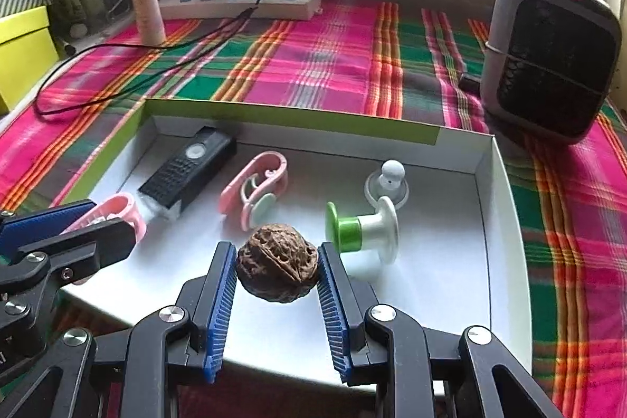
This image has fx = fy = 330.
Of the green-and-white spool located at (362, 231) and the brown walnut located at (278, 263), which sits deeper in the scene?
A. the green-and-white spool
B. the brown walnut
A. the green-and-white spool
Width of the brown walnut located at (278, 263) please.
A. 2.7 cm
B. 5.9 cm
A. 2.7 cm
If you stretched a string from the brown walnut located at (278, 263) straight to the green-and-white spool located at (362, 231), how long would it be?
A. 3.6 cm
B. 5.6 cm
B. 5.6 cm
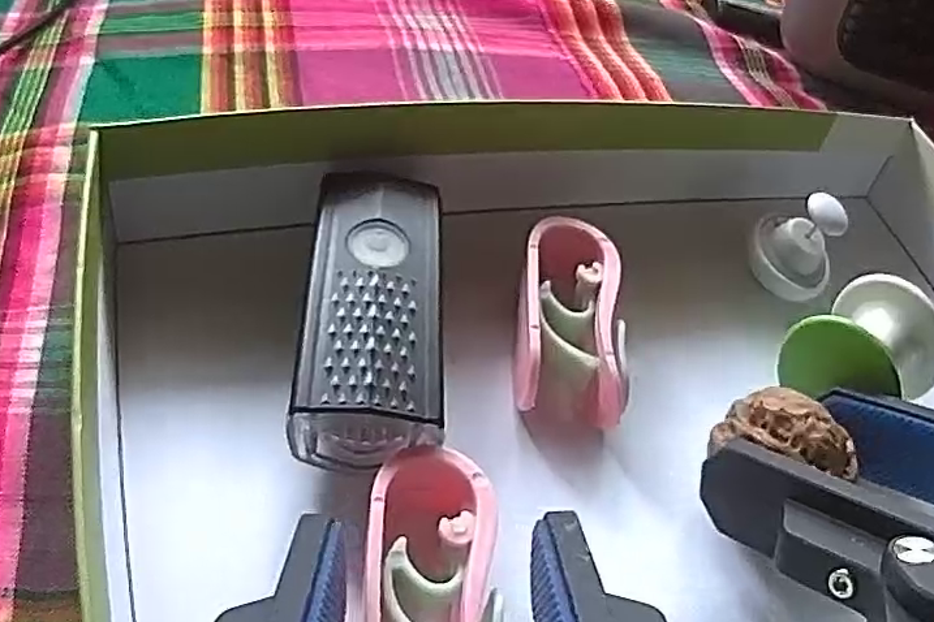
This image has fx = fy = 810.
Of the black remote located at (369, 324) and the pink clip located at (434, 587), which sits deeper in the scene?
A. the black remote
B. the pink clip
A. the black remote
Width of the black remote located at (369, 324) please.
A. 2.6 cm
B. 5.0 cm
A. 2.6 cm
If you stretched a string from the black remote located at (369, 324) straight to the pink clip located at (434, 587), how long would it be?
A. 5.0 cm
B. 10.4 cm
A. 5.0 cm
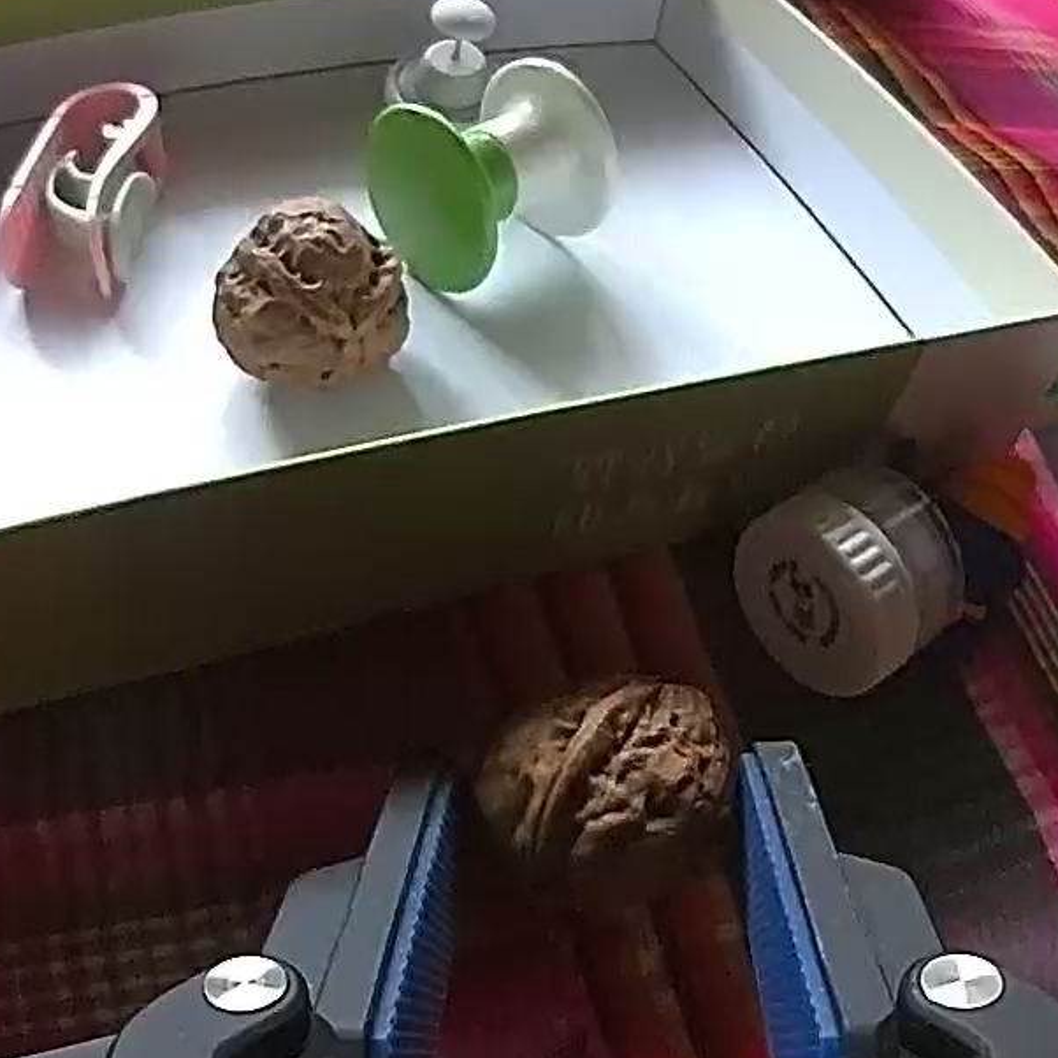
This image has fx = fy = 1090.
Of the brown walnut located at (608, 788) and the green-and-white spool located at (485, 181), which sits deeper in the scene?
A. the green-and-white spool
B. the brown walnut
A. the green-and-white spool
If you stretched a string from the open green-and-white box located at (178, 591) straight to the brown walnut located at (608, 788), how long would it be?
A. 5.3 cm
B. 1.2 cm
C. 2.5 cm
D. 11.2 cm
A. 5.3 cm
